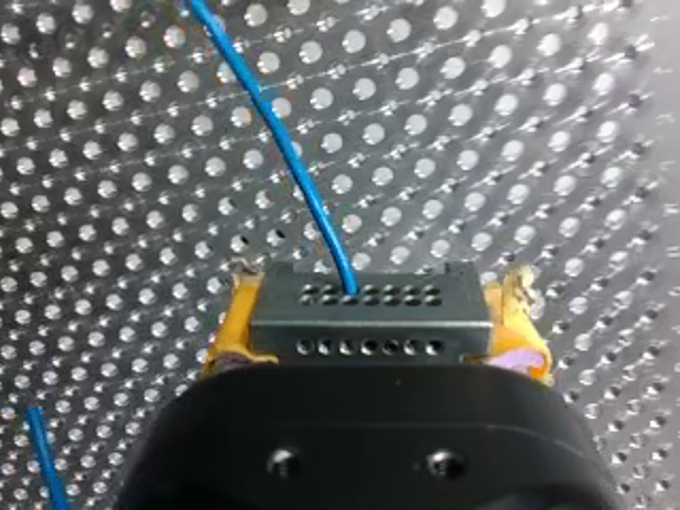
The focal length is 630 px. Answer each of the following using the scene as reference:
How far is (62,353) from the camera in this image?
1.218 ft

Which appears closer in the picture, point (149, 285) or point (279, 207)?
point (279, 207)

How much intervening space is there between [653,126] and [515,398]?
0.223m

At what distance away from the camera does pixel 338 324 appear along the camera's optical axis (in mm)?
116

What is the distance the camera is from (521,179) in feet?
0.928

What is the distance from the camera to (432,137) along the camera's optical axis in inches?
11.19

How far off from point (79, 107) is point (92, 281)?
9.3 centimetres

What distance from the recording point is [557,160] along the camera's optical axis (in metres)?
0.277

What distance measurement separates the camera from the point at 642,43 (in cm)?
25.3

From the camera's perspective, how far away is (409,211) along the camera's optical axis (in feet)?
0.981

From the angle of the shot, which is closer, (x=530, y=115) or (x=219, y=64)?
(x=530, y=115)

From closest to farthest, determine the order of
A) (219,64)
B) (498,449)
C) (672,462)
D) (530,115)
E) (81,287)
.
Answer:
1. (498,449)
2. (530,115)
3. (219,64)
4. (672,462)
5. (81,287)

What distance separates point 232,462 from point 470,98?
0.231 m

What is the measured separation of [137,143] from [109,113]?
1.8cm

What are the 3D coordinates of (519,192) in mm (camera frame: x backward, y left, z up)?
(-285, -81, 28)

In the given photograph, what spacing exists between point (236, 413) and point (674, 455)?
12.22 inches

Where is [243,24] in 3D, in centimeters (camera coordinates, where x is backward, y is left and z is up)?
(-28.4, 4.2, 10.1)

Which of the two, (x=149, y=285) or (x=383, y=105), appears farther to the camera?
(x=149, y=285)

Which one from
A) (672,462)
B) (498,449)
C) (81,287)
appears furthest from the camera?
(81,287)

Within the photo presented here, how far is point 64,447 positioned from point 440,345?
1.152ft

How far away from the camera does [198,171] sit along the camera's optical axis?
0.313m

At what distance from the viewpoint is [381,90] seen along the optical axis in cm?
28.1

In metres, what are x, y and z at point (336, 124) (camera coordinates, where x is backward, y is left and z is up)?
(-0.291, 0.001, 0.060)
